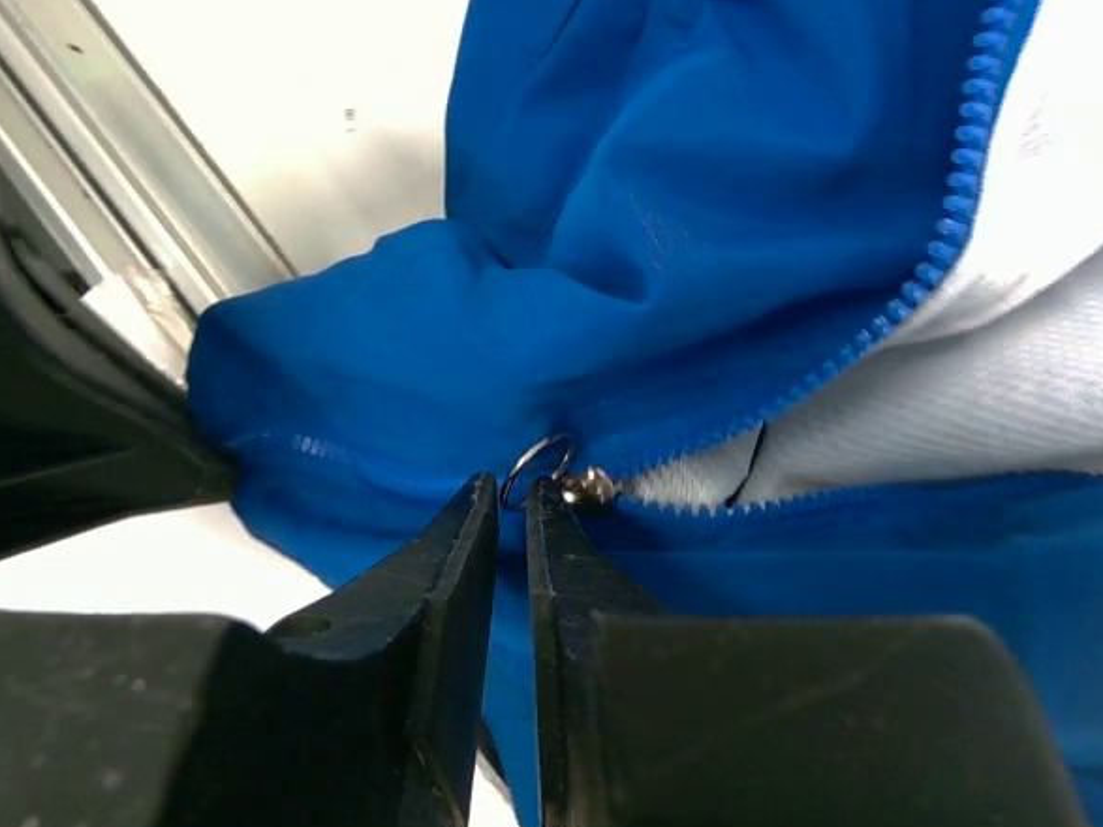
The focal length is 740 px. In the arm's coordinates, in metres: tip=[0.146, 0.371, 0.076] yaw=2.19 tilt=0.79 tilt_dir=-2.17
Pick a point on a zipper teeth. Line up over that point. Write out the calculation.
Zipper teeth: at (974, 123)
Spot straight below the gripper: (530, 479)
Gap right in the image ≈ 0.078 m
Gap up in the image ≈ 0.067 m
Image right, in the arm's axes = (cos(yaw), sin(yaw)) = (cos(2.19), sin(2.19)) = (-0.580, 0.814)
Image up, in the arm's axes = (-sin(yaw), cos(yaw)) = (-0.814, -0.580)
Move = gap right × image right + gap up × image up = 0.078 × (-0.580, 0.814) + 0.067 × (-0.814, -0.580) = (-0.100, 0.025) m
Goal = tip + move = (0.146, 0.371) + (-0.100, 0.025) = (0.046, 0.396) m
Length of the move = √((-0.100)² + 0.025²) = 0.103 m
Lined up already (within 0.02 m)? 0.103 ≥ 0.02, so no
